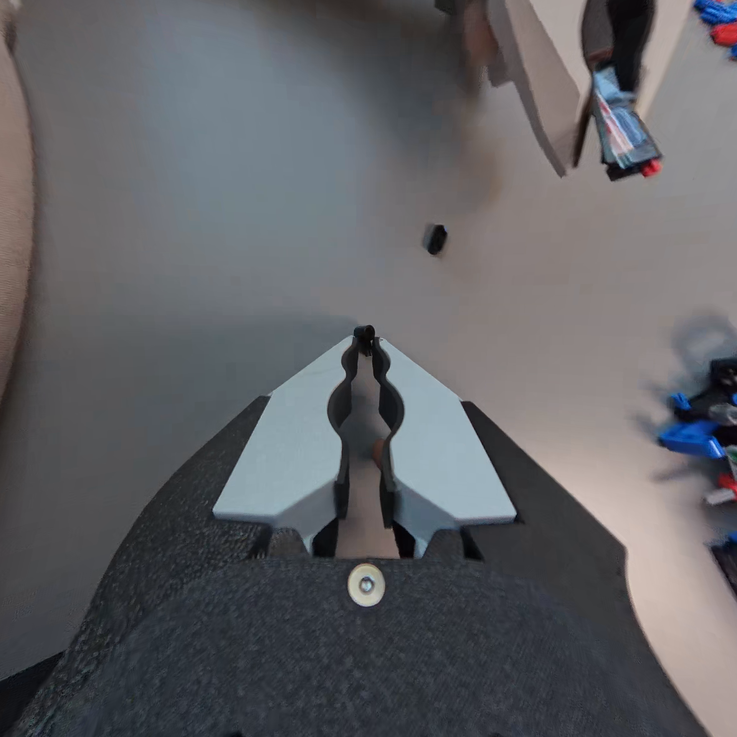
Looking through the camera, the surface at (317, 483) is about 69 millimeters away.
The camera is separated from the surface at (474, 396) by 161 millimeters.
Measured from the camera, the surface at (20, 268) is 138 millimeters away.
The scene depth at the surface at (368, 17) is 175 millimeters.
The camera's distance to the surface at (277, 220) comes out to 160 millimeters.
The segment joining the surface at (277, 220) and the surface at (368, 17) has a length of 132 millimeters.
